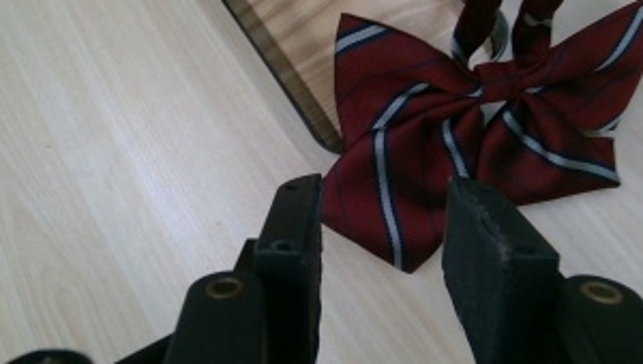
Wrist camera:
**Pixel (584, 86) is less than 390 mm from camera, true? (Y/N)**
Y

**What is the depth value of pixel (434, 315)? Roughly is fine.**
219 mm

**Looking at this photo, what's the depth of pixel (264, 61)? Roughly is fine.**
237 mm

